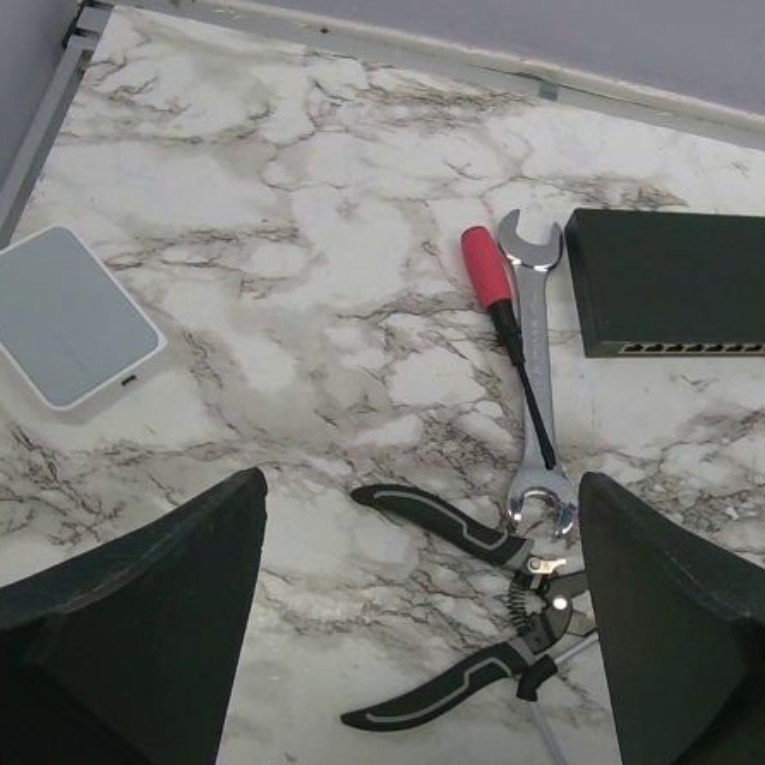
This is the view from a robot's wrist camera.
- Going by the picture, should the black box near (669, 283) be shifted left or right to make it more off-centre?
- right
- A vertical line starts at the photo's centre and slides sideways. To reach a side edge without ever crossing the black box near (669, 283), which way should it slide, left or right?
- left
